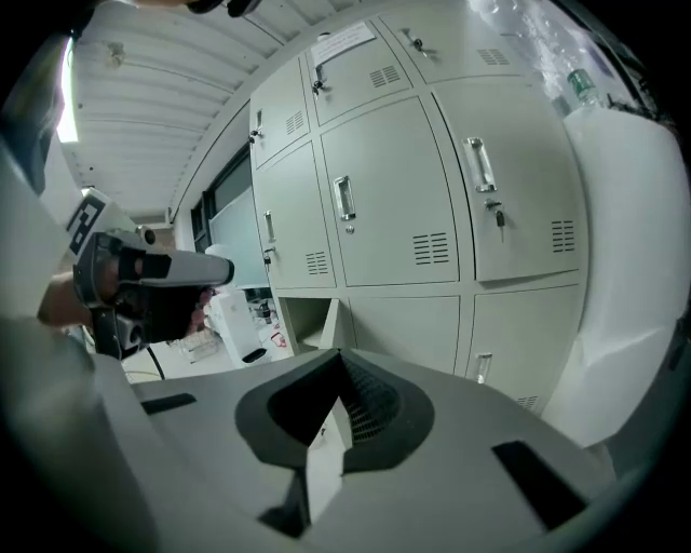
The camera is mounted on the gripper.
Input: Need the farther of pixel (248, 163) and pixel (450, 215) from the camera.
Output: pixel (248, 163)
Input: Which is farther from the spot the photo was taken from, pixel (228, 265) or pixel (469, 293)?
Output: pixel (469, 293)
Input: i need the depth for pixel (477, 313)
Report lengths in inches. Number only.
Output: 11.1
Input: Report the depth value at pixel (273, 196). Report lengths in inches. Number only.
Output: 19.0
Input: Estimate the camera's range to pixel (401, 254). Report lengths in inches. Number only.
Output: 13.4
